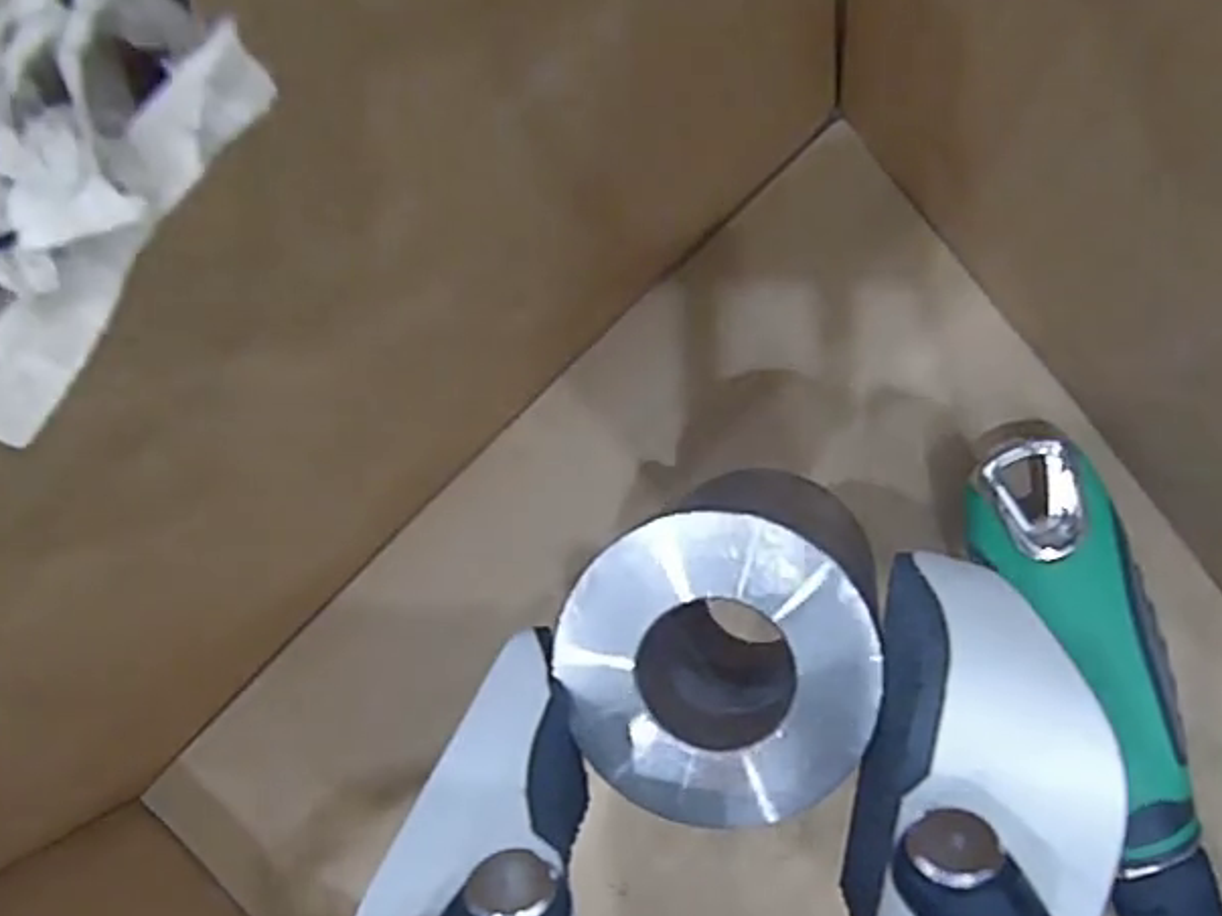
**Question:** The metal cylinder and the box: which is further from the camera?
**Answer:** The metal cylinder is the more distant one.

